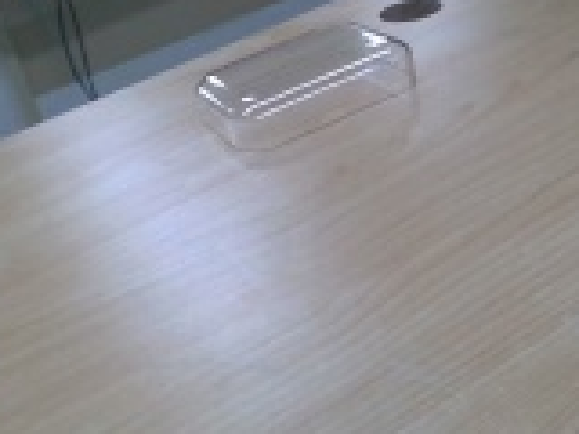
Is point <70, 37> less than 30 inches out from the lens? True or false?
False
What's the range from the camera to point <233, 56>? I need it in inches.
24.2 inches
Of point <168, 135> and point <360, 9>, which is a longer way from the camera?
Point <360, 9>
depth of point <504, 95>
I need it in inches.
18.2 inches
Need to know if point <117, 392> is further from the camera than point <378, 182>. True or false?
False
